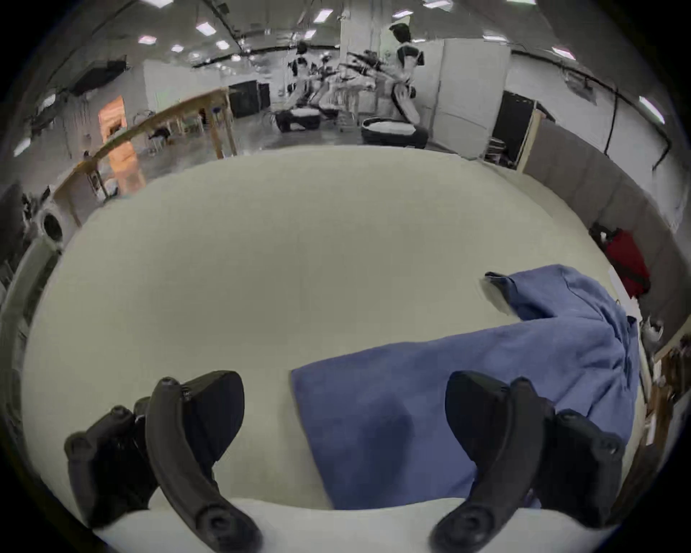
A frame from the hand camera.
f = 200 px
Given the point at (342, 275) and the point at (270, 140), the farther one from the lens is the point at (270, 140).
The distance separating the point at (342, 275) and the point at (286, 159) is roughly 0.388 m.
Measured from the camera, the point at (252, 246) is 0.210 m away.
